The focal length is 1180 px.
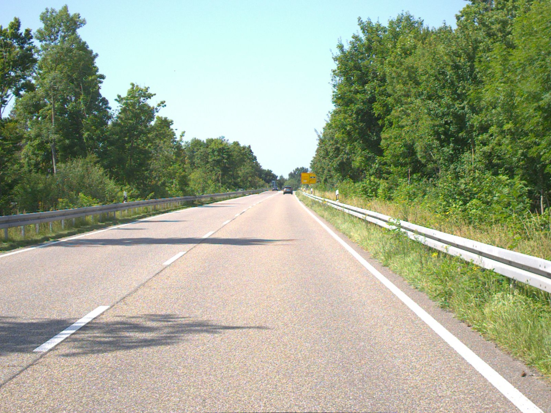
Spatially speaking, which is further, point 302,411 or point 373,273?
point 373,273

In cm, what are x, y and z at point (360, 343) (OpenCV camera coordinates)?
(81, 130, 1129)

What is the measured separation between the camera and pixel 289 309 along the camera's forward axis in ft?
47.2

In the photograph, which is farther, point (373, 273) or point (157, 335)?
point (373, 273)

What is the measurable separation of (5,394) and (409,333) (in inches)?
190

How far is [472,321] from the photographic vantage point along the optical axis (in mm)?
12892

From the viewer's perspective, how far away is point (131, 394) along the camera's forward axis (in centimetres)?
853

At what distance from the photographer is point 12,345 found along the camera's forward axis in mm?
11204

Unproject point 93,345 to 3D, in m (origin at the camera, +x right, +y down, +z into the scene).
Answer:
(-1.73, 1.31, 11.25)

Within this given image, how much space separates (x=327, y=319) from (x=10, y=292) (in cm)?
542

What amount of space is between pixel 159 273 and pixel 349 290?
161 inches

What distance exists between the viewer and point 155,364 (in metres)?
10.0

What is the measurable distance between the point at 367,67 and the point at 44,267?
181 ft

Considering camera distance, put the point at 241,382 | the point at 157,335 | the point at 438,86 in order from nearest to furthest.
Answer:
the point at 241,382
the point at 157,335
the point at 438,86

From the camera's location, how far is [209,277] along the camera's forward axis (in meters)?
19.0

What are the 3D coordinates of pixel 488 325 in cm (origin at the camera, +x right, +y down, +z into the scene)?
(218, 121, 1206)

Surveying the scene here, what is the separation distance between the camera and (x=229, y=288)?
56.9 ft

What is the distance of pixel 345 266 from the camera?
72.1ft

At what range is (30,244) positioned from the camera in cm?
2914

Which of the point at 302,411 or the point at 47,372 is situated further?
the point at 47,372

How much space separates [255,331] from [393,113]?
58481 mm

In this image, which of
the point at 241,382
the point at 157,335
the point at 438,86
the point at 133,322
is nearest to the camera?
the point at 241,382

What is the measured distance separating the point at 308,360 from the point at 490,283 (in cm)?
398
